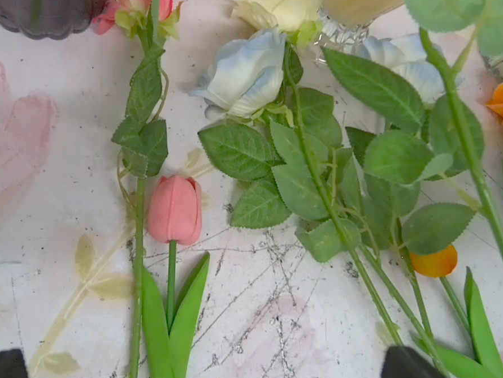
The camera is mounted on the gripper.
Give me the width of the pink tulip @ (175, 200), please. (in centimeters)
3.4

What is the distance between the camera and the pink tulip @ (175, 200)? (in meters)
0.246

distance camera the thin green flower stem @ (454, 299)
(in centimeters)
32.1

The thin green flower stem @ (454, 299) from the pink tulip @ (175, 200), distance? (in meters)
0.257

